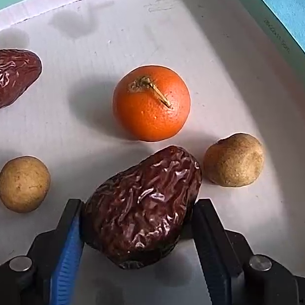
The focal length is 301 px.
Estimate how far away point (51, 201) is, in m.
0.136
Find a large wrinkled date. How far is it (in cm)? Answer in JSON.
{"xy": [144, 204], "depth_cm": 10.4}
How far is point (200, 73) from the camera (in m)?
0.160
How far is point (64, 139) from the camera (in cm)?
15.2
